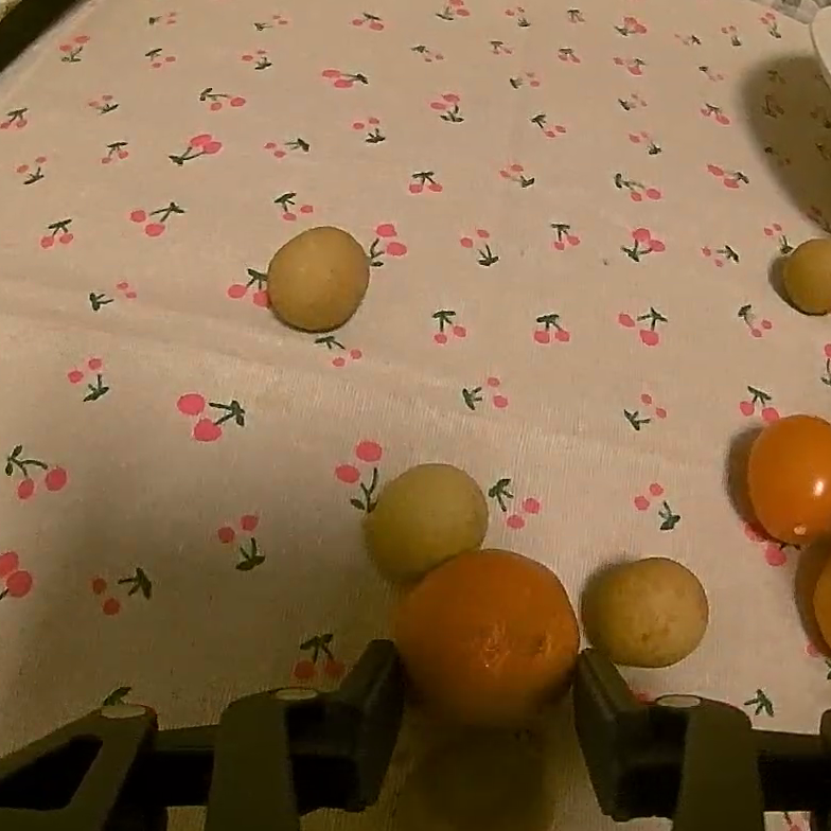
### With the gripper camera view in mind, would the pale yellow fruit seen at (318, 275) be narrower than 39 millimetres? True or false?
True.

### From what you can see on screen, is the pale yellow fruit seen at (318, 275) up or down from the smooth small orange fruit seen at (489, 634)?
Up.

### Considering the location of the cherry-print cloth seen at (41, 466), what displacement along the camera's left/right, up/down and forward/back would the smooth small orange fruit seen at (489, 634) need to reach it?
Left 110 millimetres, up 31 millimetres, forward 32 millimetres.

